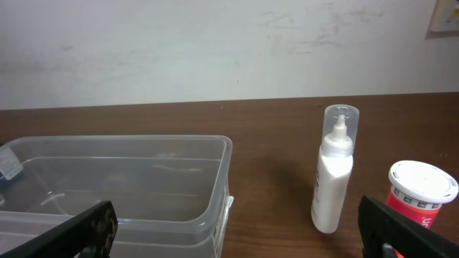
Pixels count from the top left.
Question: Suppose a straight sweep across the picture passes the spray bottle at 333,172 and then the red bottle at 423,193. Does it end on the right or left side?
A. right
B. left
Answer: A.

Question: Which side edge of the image is the red bottle at 423,193 close to, right or left?
A. left
B. right
Answer: B.

Question: To bring the spray bottle at 333,172 within the gripper's grasp, should the gripper travel toward the camera image's left side?
A. no
B. yes
Answer: A.

